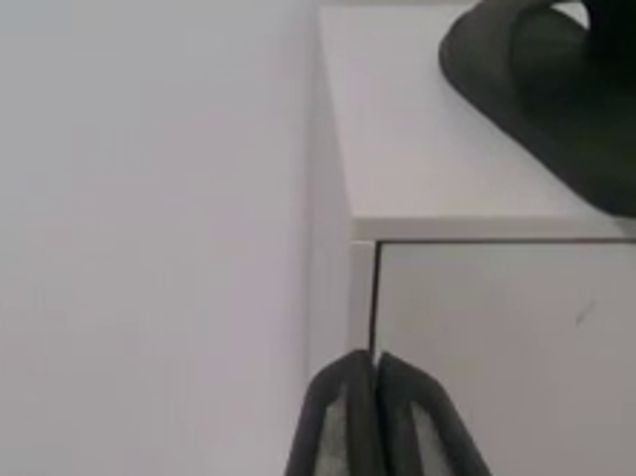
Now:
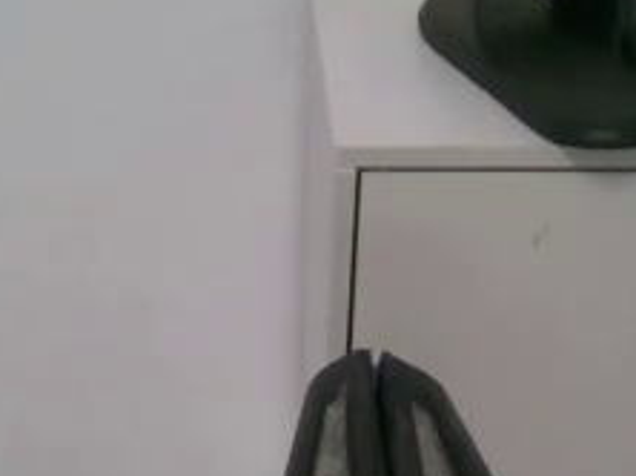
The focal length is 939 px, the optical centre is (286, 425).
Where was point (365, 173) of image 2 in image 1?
[386, 245]
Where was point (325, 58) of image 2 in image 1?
[336, 102]
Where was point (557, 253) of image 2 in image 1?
[603, 332]
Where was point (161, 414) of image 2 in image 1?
[156, 462]
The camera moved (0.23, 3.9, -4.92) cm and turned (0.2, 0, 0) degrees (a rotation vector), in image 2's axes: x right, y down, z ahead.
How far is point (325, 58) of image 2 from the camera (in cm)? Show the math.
Same point in image 1: (336, 102)
Lens distortion: small
Corrected for the turn = (336, 102) rotated by (-0.2, 0, 0) degrees = (336, 106)
Parallax in y = 106 − 58 = 48 px
Pixels from centre = 106 − 425 = -319 px
Depth = (focal length × move down − pixels from centre × move ahead) ÷ parallax = (939 × 3.9 − (-319) × (-4.92)) ÷ 48 = (3662.1 − 1569.48) ÷ 48 = 2092.62 ÷ 48 = 43.6 cm
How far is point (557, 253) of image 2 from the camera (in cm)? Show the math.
Same point in image 1: (603, 332)
Lens distortion: small
Corrected for the turn = (603, 332) rotated by (-0.2, 0, 0) degrees = (603, 335)
Parallax in y = 335 − 253 = 82 px
Pixels from centre = 335 − 425 = -90 px
Depth = (focal length × move down − pixels from centre × move ahead) ÷ parallax = (939 × 3.9 − (-90) × (-4.92)) ÷ 82 = (3662.1 − 442.8) ÷ 82 = 3219.3 ÷ 82 = 39.3 cm
